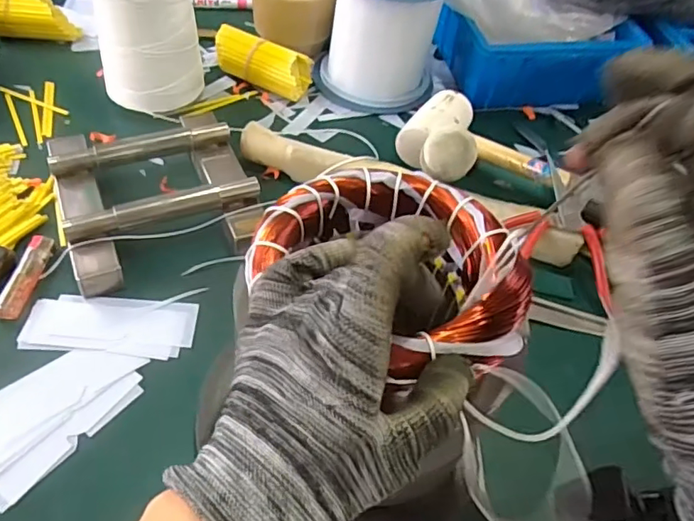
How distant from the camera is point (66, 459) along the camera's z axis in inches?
14.22

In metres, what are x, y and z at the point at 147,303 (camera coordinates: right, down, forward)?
(-0.170, 0.036, 0.453)

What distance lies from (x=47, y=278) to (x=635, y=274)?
435 mm

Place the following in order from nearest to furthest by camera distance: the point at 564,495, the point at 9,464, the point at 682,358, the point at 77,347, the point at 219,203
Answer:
the point at 682,358, the point at 564,495, the point at 9,464, the point at 77,347, the point at 219,203

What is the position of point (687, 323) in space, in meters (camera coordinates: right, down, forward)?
(0.101, 0.019, 0.182)

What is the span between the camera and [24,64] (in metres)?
0.66

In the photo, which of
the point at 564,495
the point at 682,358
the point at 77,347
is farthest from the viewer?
the point at 77,347

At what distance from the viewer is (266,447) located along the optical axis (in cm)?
19.7

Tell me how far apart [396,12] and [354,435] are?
1.761ft

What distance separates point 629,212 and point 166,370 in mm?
336

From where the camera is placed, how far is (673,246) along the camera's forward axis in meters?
0.19

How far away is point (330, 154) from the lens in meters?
0.56

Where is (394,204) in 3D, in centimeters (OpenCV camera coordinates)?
(2.5, -3.1, 31.6)

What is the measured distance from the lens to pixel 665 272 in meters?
0.19

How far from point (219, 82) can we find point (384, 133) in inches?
8.33

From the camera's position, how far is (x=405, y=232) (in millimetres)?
207

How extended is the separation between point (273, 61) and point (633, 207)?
53.9 centimetres

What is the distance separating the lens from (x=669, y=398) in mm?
189

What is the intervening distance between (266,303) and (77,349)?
250mm

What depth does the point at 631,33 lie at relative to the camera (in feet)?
2.23

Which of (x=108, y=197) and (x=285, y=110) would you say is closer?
(x=108, y=197)

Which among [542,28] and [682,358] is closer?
[682,358]

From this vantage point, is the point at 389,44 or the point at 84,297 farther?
the point at 389,44
